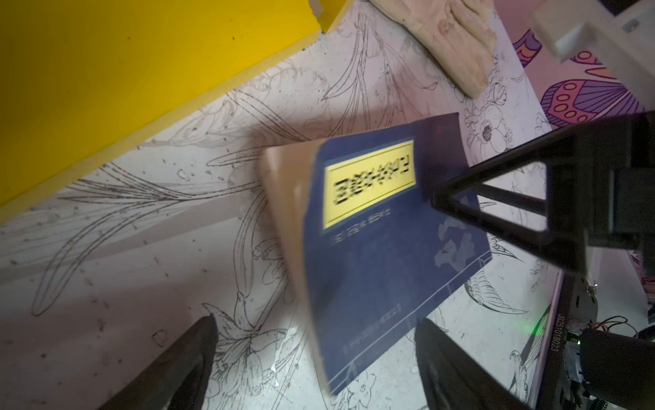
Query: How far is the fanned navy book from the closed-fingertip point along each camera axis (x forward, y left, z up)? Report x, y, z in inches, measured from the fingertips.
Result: (2.0, -1.6, 0.7)
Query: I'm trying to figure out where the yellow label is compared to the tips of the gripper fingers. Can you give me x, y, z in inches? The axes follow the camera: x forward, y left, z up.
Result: (1.7, -1.4, 2.5)
